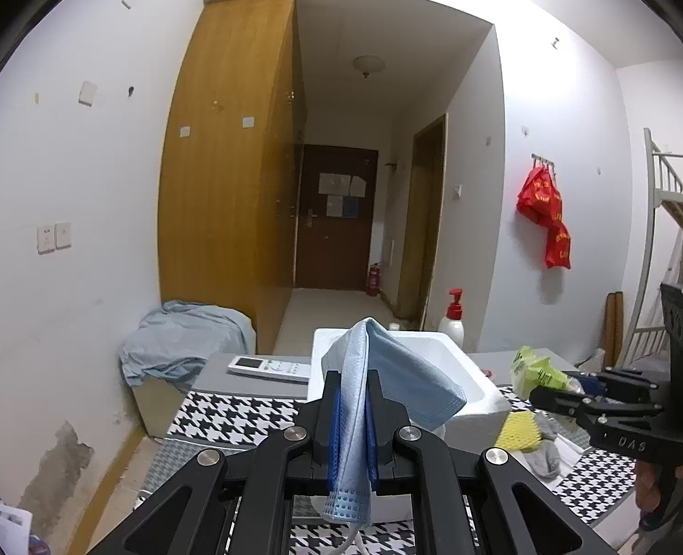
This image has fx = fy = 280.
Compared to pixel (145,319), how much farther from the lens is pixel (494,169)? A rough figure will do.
Roughly 20 centimetres.
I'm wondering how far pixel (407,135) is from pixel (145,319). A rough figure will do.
Roughly 315 centimetres.
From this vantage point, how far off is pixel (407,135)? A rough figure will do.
Roughly 299 centimetres.
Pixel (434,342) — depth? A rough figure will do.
Roughly 34 centimetres.
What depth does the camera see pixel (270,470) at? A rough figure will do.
Roughly 6 centimetres.
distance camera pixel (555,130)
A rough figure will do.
Roughly 124 centimetres.
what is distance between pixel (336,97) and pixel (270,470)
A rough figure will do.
Roughly 379 centimetres.
